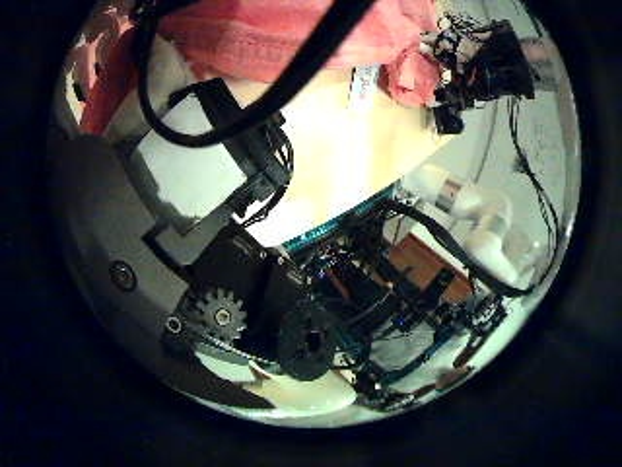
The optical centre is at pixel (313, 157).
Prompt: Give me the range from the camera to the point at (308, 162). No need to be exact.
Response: Roughly 170 mm.

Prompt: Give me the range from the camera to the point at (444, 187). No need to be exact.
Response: Roughly 262 mm.

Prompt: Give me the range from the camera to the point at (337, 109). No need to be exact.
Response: Roughly 163 mm.

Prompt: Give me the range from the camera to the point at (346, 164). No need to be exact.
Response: Roughly 200 mm.

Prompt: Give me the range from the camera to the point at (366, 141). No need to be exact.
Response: Roughly 202 mm.

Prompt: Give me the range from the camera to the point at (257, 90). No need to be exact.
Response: Roughly 118 mm.

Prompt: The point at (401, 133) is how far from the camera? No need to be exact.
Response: It's roughly 238 mm from the lens.

